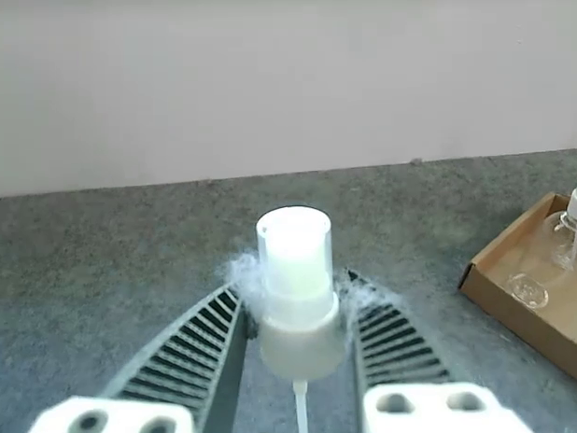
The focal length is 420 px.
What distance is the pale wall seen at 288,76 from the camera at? Approx. 0.440 meters
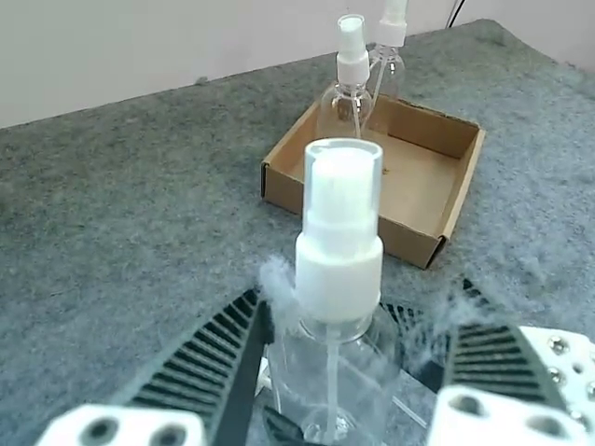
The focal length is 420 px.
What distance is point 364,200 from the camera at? Approx. 0.097 meters
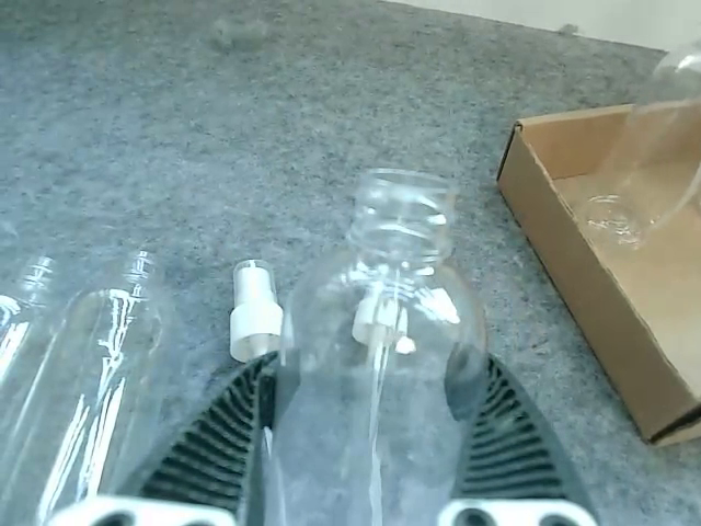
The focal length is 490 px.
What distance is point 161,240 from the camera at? Approx. 0.241 meters
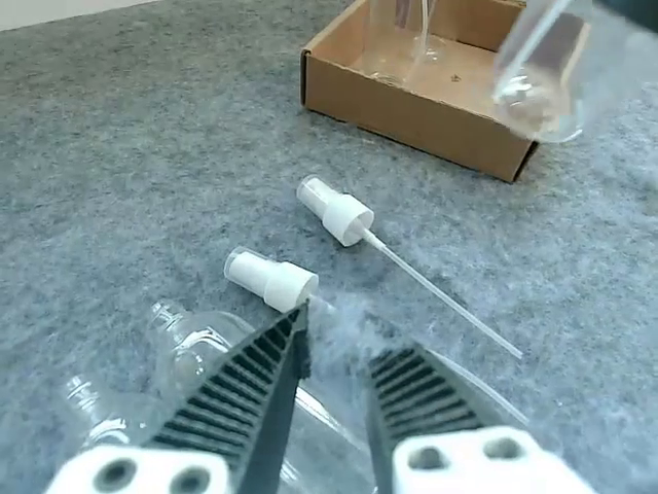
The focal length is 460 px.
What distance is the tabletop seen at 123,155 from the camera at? Approx. 0.280 meters
